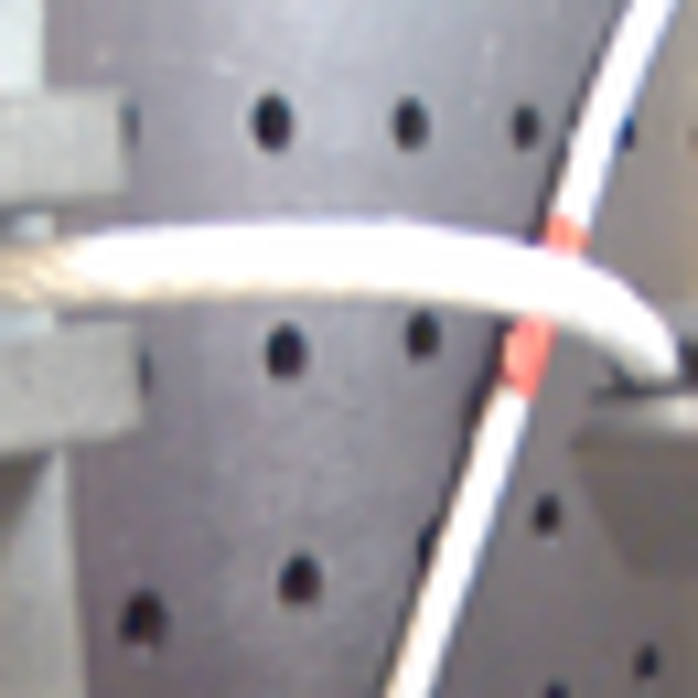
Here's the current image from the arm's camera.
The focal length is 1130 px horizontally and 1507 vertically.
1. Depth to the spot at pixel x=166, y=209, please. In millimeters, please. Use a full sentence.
From the viewpoint of this photo, the spot at pixel x=166, y=209 is 150 mm away.
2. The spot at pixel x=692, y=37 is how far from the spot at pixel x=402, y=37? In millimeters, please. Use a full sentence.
Between the spot at pixel x=402, y=37 and the spot at pixel x=692, y=37, the distance is 74 mm.
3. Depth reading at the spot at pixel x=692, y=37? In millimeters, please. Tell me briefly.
The spot at pixel x=692, y=37 sits 215 mm from the camera.
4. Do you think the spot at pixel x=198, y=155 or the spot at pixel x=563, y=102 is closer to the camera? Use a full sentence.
Depth-wise, of the spot at pixel x=198, y=155 and the spot at pixel x=563, y=102, the nearer is the spot at pixel x=198, y=155.
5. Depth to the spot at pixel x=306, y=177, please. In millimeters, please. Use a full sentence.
In camera coordinates, the spot at pixel x=306, y=177 has a depth of 162 mm.
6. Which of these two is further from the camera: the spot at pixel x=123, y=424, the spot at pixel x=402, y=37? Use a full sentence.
Between the spot at pixel x=123, y=424 and the spot at pixel x=402, y=37, the one lying at greater depth is the spot at pixel x=402, y=37.
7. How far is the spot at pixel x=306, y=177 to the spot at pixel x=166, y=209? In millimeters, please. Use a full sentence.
In the real scene, the spot at pixel x=306, y=177 and the spot at pixel x=166, y=209 are separated by 23 mm, point to point.
